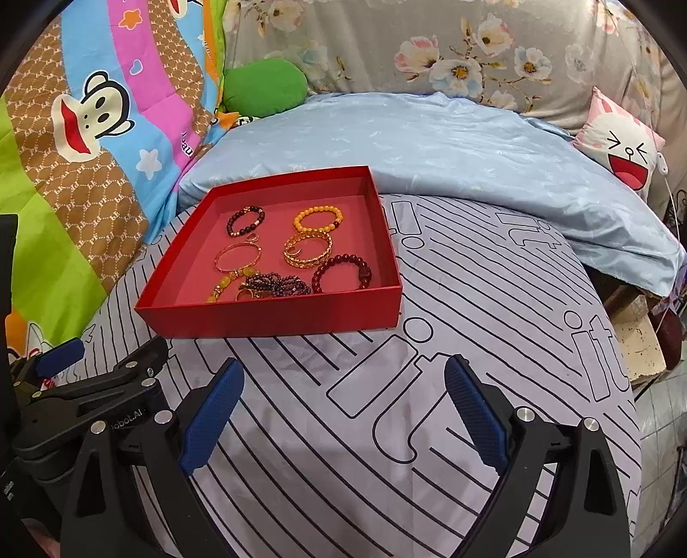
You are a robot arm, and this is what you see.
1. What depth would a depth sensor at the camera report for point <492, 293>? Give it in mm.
236 millimeters
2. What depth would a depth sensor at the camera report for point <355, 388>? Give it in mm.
188 millimeters
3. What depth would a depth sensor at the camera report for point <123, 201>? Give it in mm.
302 millimeters
